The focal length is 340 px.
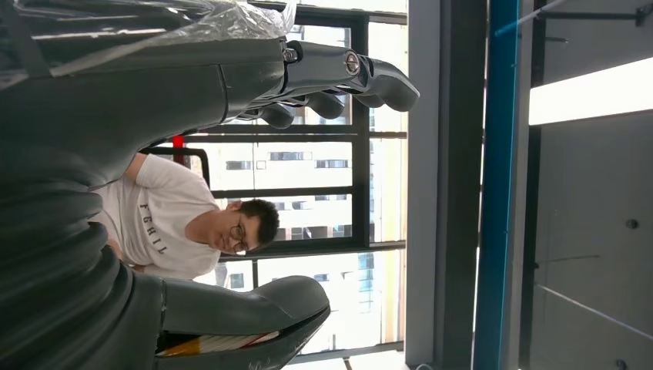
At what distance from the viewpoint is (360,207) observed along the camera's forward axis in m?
3.198

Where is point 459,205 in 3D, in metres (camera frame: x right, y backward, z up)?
(1.112, -2.799, -0.146)

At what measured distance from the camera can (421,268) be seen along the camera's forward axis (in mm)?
2916

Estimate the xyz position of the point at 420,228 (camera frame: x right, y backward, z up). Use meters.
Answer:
(0.809, -2.878, -0.349)

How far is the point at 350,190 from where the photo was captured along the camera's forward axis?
317.0 cm

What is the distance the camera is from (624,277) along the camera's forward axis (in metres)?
1.850

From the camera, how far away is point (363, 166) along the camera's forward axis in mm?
3119

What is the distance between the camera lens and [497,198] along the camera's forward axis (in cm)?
172.9

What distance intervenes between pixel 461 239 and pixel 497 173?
124.7cm

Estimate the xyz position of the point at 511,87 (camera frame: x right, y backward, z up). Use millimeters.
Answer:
(928, -1663, 505)

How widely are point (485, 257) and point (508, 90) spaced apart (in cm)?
86.7

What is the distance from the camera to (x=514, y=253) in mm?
1780

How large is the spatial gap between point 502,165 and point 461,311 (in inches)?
66.48

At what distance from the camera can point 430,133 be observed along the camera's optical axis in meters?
2.806

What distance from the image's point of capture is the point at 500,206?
1.726 meters
